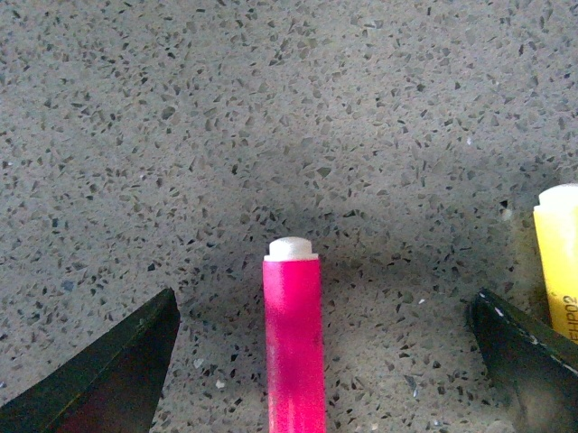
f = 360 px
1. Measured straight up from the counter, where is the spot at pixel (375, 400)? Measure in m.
0.000
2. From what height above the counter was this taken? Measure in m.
0.106
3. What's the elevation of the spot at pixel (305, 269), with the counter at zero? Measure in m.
0.016
